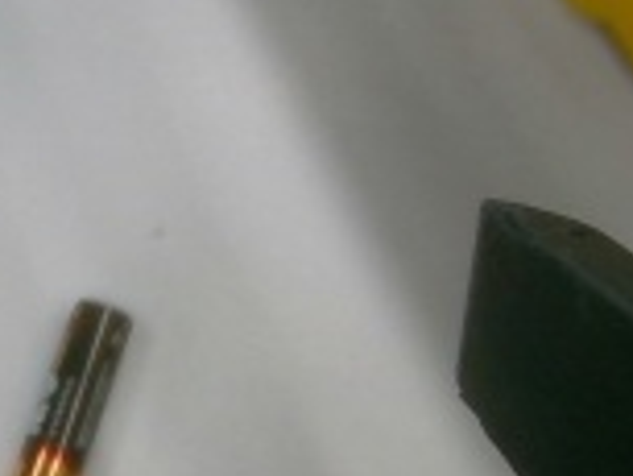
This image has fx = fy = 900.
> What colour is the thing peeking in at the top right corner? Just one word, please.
Yellow
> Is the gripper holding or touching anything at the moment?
No, it doesn't appear to be holding or touching any object.
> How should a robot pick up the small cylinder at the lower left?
Grip it gently around its sides.
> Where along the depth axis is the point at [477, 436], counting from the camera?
roughly 8.7 inches
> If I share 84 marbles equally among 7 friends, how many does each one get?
12 marbles each
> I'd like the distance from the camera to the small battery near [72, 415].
roughly 7.3 inches
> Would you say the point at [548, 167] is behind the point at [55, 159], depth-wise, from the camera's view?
yep
